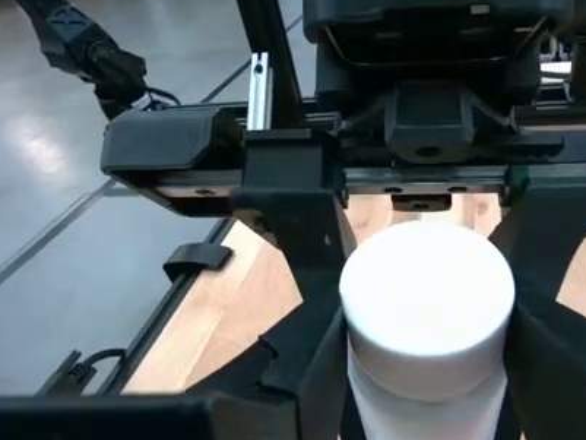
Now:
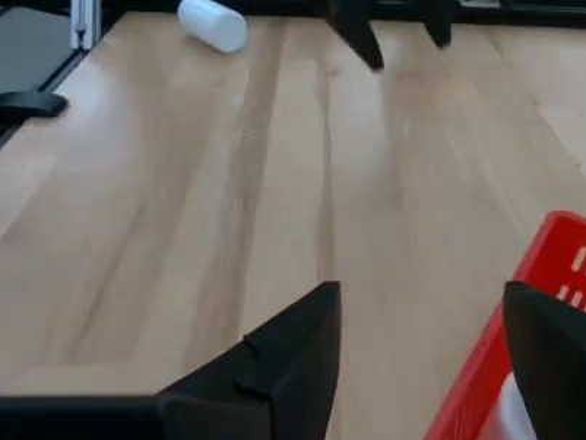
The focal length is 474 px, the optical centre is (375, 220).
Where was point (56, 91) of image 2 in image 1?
[223, 243]
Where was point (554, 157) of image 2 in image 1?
out of view
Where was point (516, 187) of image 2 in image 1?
out of view
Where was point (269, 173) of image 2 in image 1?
hidden
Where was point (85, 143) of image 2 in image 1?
[241, 303]
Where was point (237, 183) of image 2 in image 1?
hidden
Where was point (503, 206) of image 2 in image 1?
out of view
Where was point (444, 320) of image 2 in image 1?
out of view
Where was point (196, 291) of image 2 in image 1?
out of view
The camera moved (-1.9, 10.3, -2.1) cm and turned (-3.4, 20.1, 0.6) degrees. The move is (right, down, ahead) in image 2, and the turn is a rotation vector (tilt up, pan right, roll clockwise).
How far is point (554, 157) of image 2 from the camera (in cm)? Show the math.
In image 1: out of view, so can't triangulate
Estimated depth ≈ 37.1 cm
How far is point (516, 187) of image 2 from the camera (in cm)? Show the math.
In image 1: out of view, so can't triangulate
Estimated depth ≈ 33.7 cm
